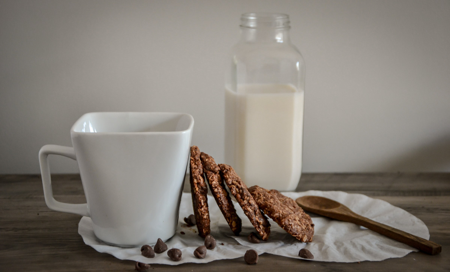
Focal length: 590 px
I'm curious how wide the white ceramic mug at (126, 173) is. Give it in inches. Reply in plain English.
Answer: The physical width of the white ceramic mug at (126, 173) comes out to 4.0 in.
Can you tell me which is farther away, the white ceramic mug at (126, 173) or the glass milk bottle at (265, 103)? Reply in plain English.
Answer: Ranking the white ceramic mug at (126, 173) and the glass milk bottle at (265, 103) by depth, the farther comes out as the glass milk bottle.
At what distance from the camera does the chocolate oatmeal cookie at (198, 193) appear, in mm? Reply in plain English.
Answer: The chocolate oatmeal cookie at (198, 193) lies at roughly 454 mm from the camera.
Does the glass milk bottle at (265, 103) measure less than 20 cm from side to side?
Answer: yes
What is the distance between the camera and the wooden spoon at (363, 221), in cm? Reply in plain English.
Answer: In this image, the depth of the wooden spoon at (363, 221) is roughly 49.5 cm.
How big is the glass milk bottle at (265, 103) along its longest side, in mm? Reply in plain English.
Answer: The estimated length of the glass milk bottle at (265, 103) is 167 mm.
